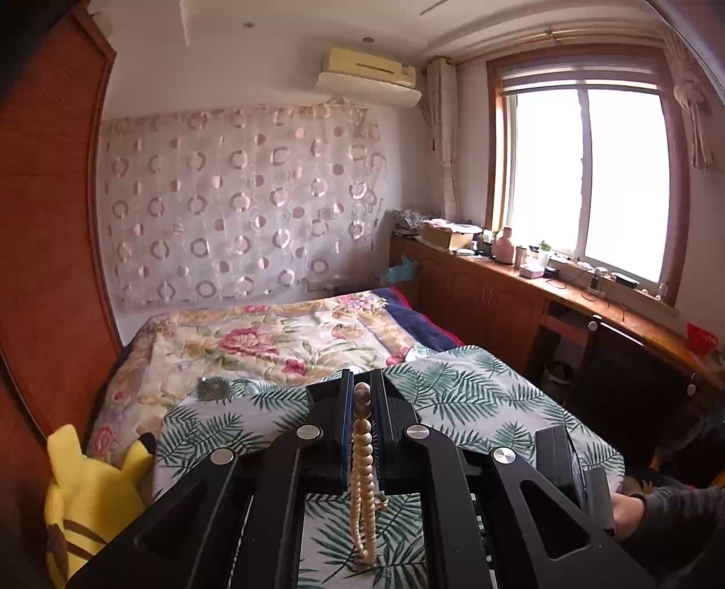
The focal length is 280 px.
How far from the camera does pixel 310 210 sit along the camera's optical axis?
81.44 inches

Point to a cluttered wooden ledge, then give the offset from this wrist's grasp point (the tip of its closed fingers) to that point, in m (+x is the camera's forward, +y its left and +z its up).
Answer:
(567, 290), offset (1.091, -1.120, 0.132)

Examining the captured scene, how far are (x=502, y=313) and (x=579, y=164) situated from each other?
1.176 meters

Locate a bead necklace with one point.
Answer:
(363, 471)

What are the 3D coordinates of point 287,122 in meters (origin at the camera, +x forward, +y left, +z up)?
(1.711, 0.560, 1.408)

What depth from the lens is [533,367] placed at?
1.442 meters

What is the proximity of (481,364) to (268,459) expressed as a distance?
0.583 meters

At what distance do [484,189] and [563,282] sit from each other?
1000 mm

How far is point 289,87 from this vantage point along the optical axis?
1.595m

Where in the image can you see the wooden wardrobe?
(50, 227)

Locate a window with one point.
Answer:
(585, 181)

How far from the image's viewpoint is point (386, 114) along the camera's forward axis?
199.9 cm

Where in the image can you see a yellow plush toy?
(91, 494)

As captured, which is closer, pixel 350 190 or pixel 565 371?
pixel 565 371

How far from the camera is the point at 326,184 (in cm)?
203.3

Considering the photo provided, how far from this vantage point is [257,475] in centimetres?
6.1

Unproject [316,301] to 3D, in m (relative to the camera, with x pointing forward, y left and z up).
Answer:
(1.575, 0.262, 0.040)

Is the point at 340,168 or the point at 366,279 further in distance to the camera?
the point at 366,279

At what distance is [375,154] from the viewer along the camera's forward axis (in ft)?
6.872

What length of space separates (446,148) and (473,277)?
3.820ft

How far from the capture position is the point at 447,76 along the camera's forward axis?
168.3 centimetres

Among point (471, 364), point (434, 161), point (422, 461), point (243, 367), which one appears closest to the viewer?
point (422, 461)

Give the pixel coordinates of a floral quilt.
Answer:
(272, 340)
